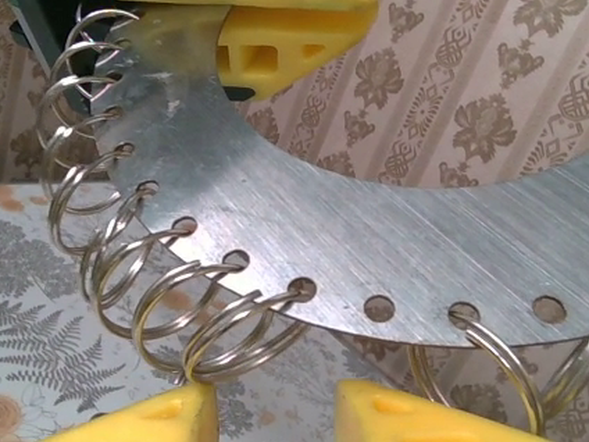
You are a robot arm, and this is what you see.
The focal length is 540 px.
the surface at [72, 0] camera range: 137 mm
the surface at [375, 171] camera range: 661 mm
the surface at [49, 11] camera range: 135 mm
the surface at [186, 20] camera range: 123 mm
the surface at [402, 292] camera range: 79 mm
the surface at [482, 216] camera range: 85 mm
